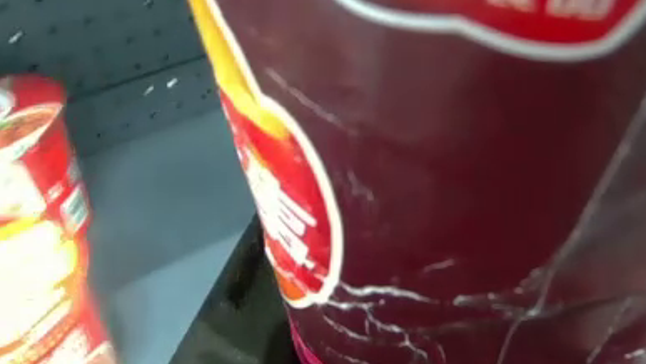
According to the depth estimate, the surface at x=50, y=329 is 25cm from the camera.
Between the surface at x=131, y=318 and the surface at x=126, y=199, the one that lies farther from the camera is the surface at x=126, y=199.
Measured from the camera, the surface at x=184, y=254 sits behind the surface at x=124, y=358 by 6cm.
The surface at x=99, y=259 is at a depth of 41cm.
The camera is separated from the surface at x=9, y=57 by 44cm.
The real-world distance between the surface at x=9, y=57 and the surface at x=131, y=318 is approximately 22cm.
